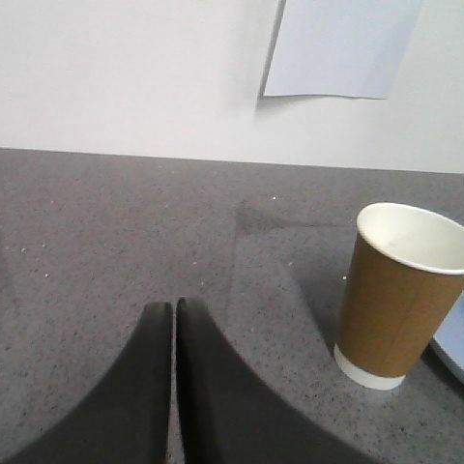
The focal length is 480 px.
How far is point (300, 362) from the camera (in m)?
0.40
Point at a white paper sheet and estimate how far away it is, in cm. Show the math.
Location: (339, 47)
Endpoints: (276, 46), (404, 49)
Span in pixels = √((404 - 276)² + (49 - 46)²) = 128 px
True span ≈ 17.5 cm
Depth = focal length · true span / span in pixels = 480 · 17.5 / 128 = 65.6 cm
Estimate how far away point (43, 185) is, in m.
0.63
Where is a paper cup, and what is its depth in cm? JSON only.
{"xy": [401, 316], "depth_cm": 34.2}
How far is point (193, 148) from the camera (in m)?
0.73
